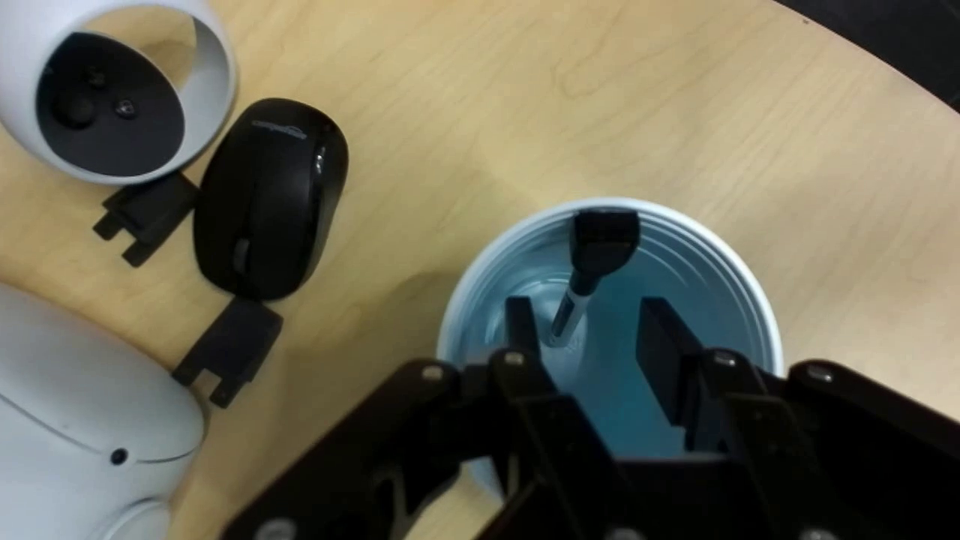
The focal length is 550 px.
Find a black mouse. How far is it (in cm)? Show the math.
Location: (274, 177)
Edges: (236, 294), (299, 103)
Size in pixels = sqrt((299 - 236)**2 + (294 - 103)**2) = 201 px
Actual size ~ 9.4 cm
Distance = focal length * actual size / size in pixels = 550 * 9.4 / 201 = 25.7 cm
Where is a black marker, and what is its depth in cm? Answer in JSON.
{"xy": [604, 231], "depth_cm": 15.5}
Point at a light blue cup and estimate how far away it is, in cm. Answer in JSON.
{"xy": [685, 268], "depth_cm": 17.5}
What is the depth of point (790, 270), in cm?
27.7
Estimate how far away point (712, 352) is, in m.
0.129
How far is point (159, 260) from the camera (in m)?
0.274
